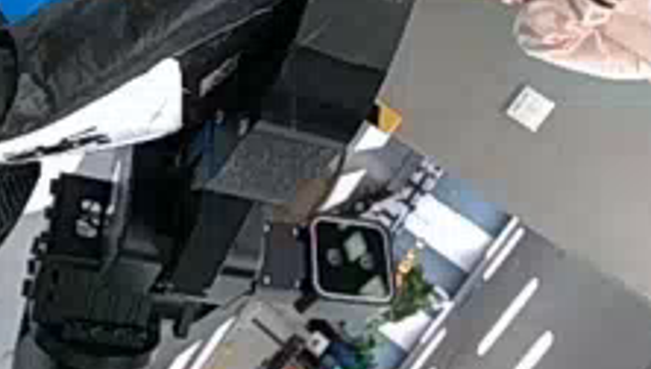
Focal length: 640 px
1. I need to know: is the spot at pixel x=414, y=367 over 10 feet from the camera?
Yes
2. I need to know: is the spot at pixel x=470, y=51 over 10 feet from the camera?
No
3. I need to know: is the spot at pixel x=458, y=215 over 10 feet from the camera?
Yes
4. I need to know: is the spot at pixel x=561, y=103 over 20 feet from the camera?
No
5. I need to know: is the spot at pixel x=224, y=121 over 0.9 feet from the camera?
No
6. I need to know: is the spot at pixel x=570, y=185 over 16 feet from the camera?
No
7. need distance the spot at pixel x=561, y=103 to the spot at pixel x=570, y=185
0.9 feet
